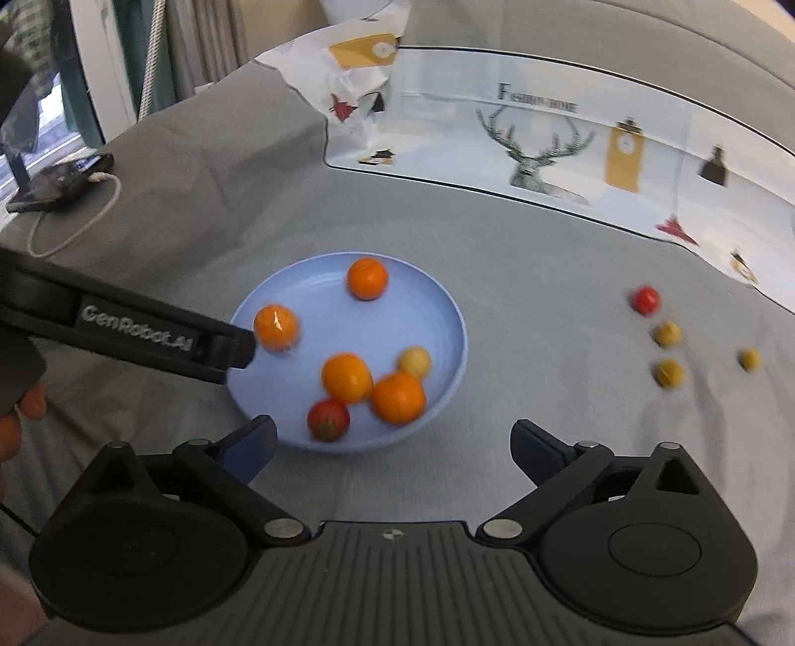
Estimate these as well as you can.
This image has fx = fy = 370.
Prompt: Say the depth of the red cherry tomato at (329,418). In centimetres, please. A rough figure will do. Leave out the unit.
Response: 25

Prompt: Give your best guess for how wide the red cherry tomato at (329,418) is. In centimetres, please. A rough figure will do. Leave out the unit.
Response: 3

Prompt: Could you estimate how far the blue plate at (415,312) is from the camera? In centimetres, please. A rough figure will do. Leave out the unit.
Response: 33

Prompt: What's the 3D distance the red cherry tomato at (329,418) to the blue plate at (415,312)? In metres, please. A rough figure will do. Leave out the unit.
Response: 0.13

